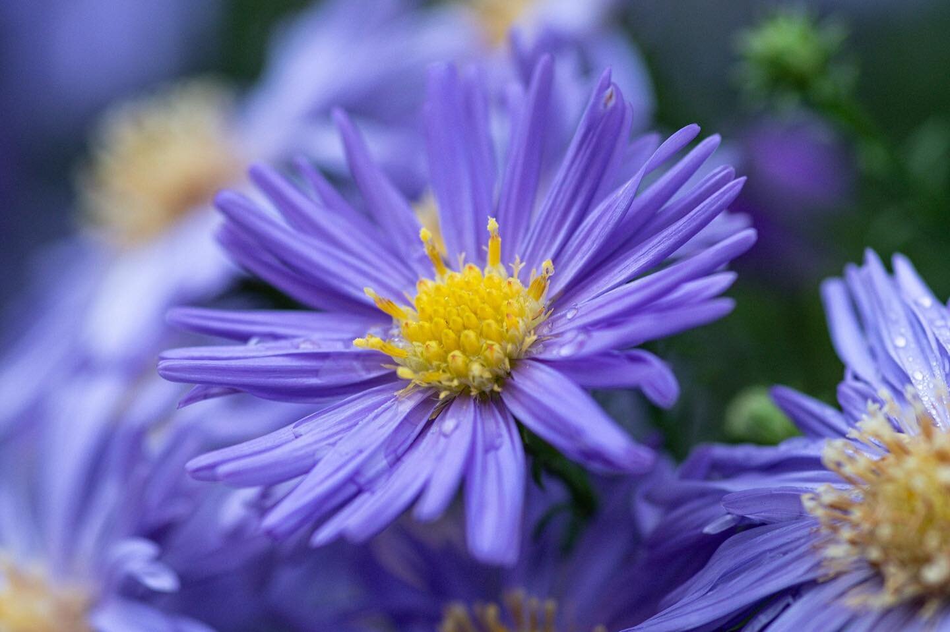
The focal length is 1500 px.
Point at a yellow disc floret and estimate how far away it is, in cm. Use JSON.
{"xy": [463, 323], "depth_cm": 8.7}
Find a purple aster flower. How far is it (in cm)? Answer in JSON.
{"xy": [459, 316], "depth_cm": 8.8}
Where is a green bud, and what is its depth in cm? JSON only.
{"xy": [793, 58], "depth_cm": 10.5}
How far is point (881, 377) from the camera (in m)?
0.083
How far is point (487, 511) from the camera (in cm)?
7.2
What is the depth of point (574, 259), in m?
0.083
